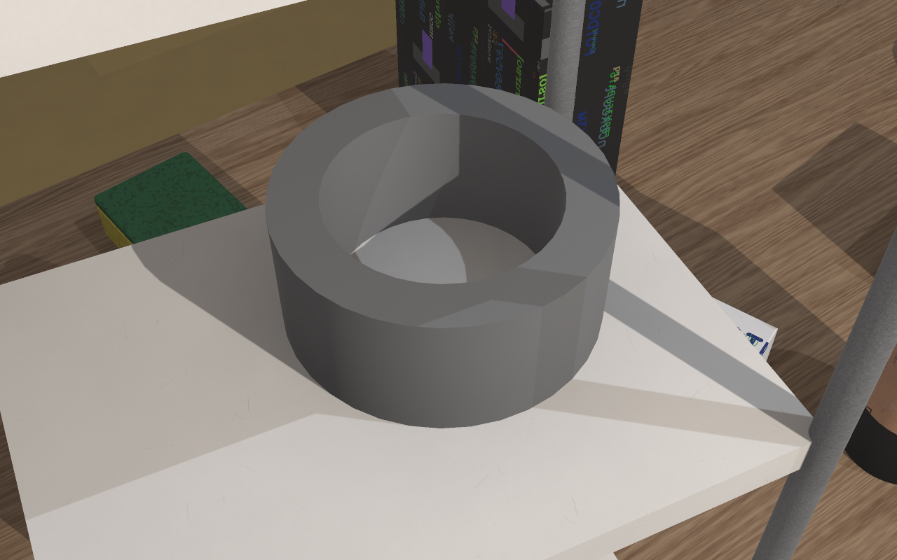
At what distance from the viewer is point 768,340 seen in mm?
561

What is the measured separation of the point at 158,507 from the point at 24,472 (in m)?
0.043

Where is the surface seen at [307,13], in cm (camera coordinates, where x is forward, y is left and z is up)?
(193.6, 25.1, 47.6)

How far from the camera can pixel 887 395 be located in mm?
543

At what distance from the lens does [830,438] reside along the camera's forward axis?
322 mm

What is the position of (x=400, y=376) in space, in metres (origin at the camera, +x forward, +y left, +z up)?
(0.315, 0.014, -0.028)

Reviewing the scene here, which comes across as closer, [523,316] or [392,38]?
[523,316]

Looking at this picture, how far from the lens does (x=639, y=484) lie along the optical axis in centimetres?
31.9

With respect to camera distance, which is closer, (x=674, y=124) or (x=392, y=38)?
(x=674, y=124)

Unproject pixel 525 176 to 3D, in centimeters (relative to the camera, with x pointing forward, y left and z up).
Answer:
(36.3, -2.6, 3.5)

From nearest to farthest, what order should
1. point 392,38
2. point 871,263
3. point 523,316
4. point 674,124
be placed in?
point 523,316 → point 871,263 → point 674,124 → point 392,38

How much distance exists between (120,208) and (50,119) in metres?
1.169

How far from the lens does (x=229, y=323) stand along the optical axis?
14.18 inches

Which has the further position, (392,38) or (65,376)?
(392,38)

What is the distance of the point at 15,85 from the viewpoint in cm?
179.5

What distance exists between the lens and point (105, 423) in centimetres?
33.3

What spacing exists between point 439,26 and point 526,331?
0.391 meters

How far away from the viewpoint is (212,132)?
2.535ft

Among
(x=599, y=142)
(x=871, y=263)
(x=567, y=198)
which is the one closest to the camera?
(x=567, y=198)

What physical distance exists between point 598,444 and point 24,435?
175mm

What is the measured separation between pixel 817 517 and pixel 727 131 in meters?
0.311

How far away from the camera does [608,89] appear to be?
59.8 centimetres

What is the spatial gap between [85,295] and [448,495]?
5.75 inches
